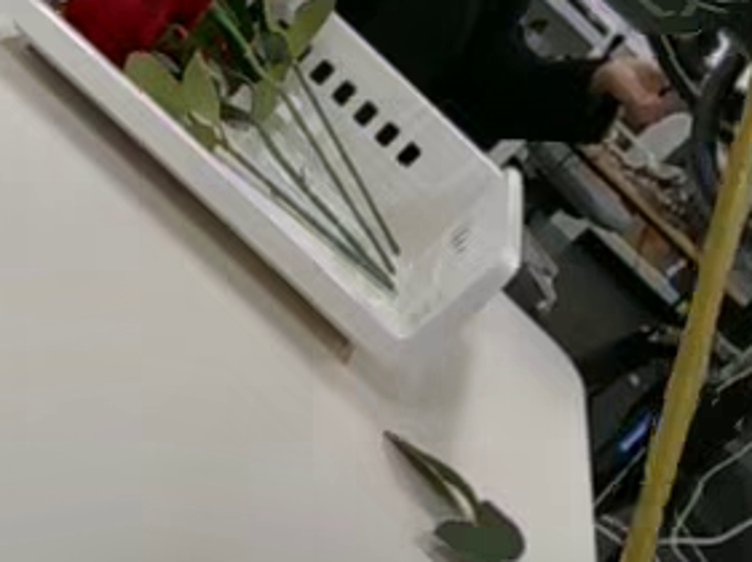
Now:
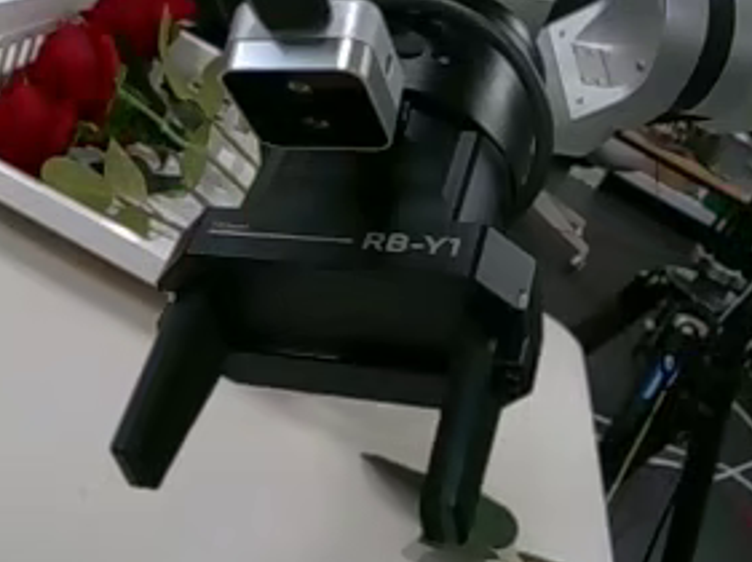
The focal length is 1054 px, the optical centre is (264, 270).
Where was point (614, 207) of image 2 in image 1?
[586, 264]
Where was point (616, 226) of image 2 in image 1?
[589, 283]
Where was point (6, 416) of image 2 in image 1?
[57, 301]
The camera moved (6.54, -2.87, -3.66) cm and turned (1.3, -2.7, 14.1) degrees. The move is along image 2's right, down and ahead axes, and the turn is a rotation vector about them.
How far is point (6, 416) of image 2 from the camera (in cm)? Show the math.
Same point in image 1: (57, 301)
Lens distortion: small
Without the rotation = (57, 301) rotated by (-1.3, 2.7, -14.1) degrees = (124, 368)
Disparity in x = 124 - 6 = 118 px
Pixels from centre = 124 - 264 = -140 px
Depth = (focal length * move right - pixels from centre * move ahead) / disparity = (1054 * 6.54 - (-140) * (-3.66)) / 118 = (6893.16 - 512.4) / 118 = 6380.76 / 118 = 54.1 cm
